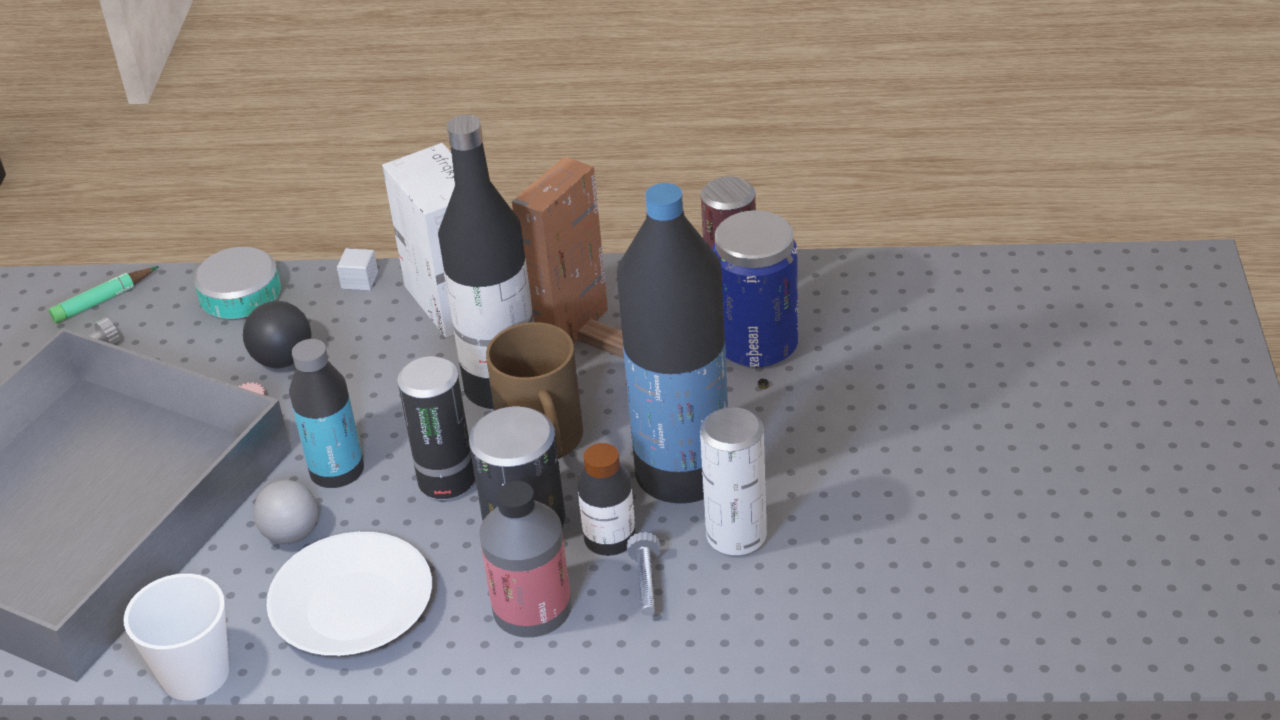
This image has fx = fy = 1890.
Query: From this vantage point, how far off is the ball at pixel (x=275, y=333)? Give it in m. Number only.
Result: 1.83
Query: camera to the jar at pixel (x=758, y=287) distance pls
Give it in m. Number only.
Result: 1.76
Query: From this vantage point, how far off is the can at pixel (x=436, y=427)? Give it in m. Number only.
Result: 1.66
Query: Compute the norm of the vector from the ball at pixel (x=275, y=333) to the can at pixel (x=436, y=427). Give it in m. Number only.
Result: 0.26
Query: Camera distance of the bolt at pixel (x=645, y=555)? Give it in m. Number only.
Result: 1.63
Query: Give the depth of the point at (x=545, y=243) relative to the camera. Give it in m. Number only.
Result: 1.77
